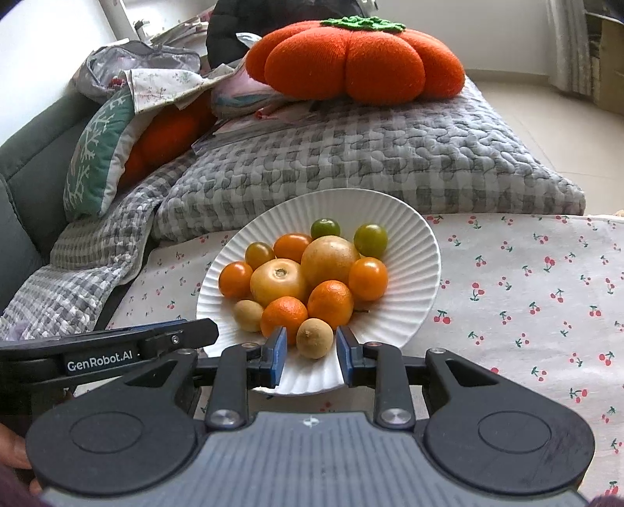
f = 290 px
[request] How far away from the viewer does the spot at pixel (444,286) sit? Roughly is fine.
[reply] ~23 centimeters
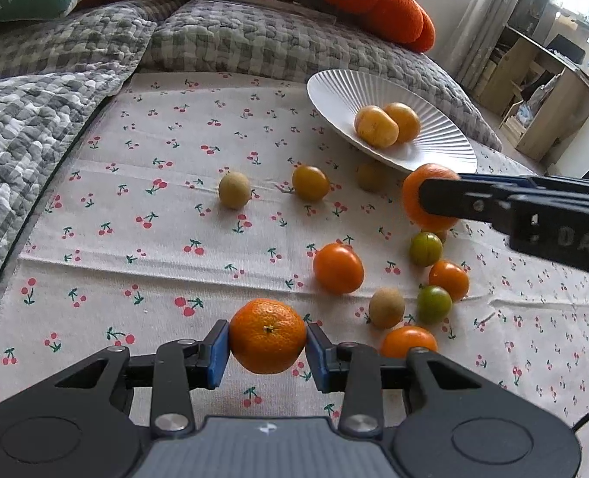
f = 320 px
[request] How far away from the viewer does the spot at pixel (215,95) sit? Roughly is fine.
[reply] ~33 centimeters
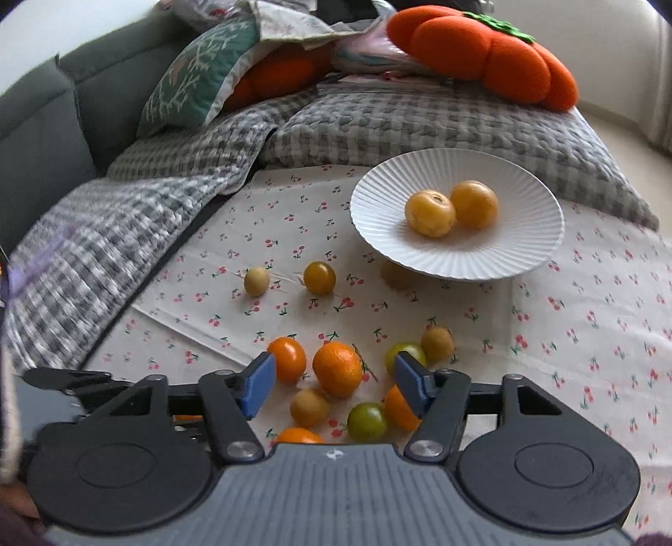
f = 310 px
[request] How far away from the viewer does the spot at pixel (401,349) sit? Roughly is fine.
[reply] ~21 centimeters
